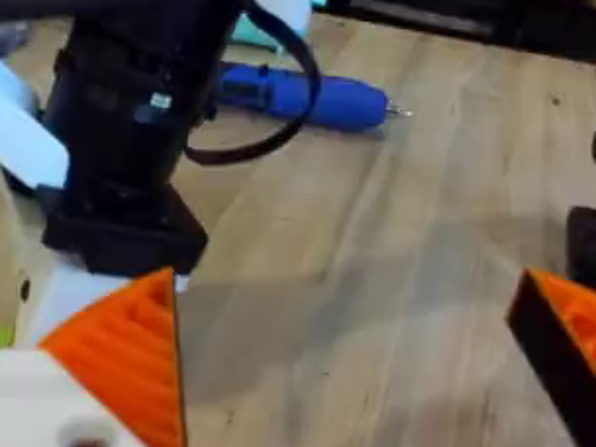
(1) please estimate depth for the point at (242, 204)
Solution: about 553 mm
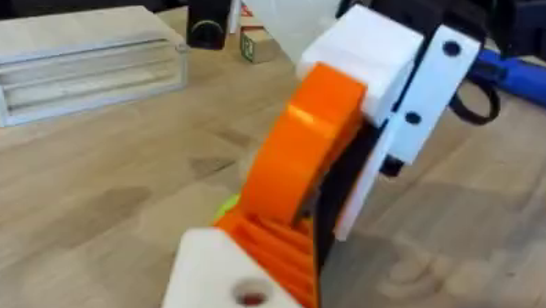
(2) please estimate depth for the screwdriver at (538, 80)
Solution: about 597 mm
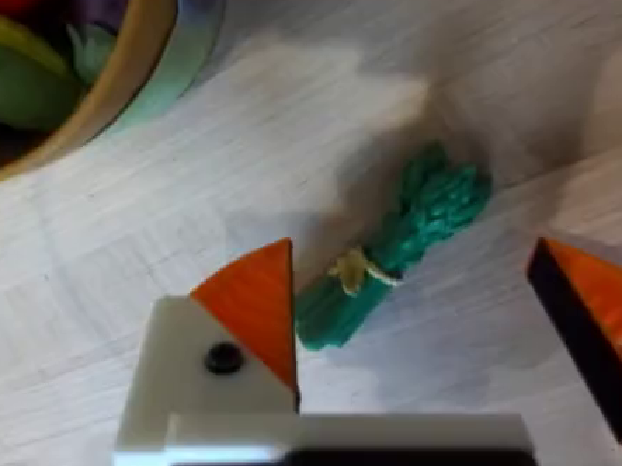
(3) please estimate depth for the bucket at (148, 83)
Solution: about 144 mm
